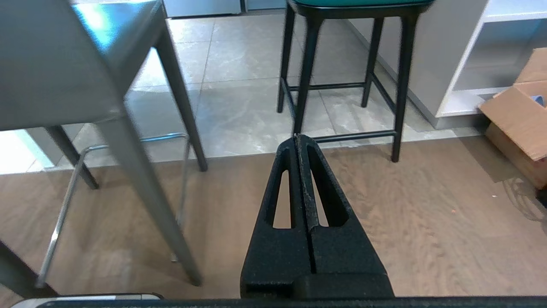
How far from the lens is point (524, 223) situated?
33.55 inches

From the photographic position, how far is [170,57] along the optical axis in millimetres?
711

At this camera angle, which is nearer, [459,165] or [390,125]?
[459,165]

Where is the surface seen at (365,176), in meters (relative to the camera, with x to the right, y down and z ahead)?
(0.334, 0.081, 1.005)

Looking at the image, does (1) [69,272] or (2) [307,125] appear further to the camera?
(2) [307,125]

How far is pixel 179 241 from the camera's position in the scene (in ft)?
1.957

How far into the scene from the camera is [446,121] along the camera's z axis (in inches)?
46.03

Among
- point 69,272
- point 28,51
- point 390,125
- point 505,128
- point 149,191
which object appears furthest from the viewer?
point 390,125

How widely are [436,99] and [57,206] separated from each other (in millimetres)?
1445

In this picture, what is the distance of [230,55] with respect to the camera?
178.1 cm

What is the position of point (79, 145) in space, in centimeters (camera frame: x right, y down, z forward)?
(-84.1, -3.6, 116.8)

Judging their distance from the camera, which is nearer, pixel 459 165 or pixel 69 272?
pixel 69 272

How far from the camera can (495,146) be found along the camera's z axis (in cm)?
110.0

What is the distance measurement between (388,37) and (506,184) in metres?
0.856

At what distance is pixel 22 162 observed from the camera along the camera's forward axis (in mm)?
1096

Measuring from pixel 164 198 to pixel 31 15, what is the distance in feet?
1.094

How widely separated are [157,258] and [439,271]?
0.806m

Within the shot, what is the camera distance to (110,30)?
48.8 cm

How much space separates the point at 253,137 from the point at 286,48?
384 millimetres

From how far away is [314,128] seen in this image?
1.215 metres

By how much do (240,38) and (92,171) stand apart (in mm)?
1373

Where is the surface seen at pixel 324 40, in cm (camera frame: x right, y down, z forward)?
(34.8, -80.0, 192.3)

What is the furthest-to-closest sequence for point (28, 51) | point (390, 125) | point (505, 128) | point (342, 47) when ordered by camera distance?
point (342, 47), point (390, 125), point (505, 128), point (28, 51)
